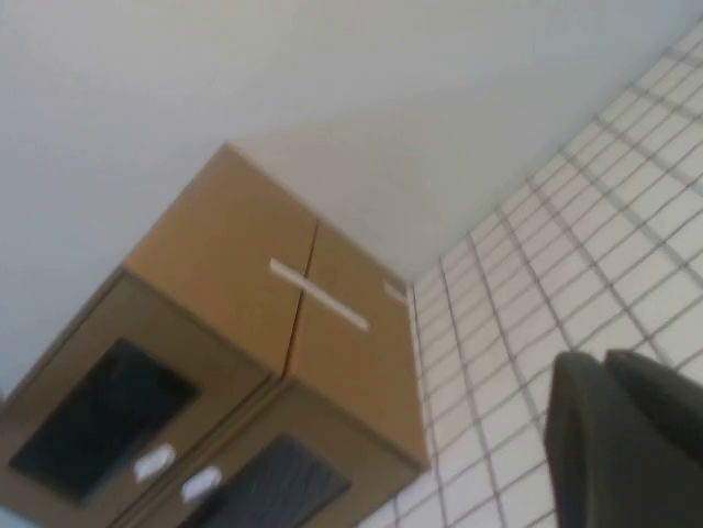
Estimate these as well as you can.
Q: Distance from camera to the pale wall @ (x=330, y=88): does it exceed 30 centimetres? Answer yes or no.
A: yes
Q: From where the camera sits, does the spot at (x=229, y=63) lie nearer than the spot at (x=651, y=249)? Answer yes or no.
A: no
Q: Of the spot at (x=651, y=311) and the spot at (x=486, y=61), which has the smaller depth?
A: the spot at (x=651, y=311)
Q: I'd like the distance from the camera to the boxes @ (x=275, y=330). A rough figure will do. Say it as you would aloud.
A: forty-eight centimetres
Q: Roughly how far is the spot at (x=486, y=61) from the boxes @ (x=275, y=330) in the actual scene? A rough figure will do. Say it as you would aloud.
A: thirty-four centimetres
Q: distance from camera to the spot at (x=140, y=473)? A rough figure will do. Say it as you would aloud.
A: forty-nine centimetres
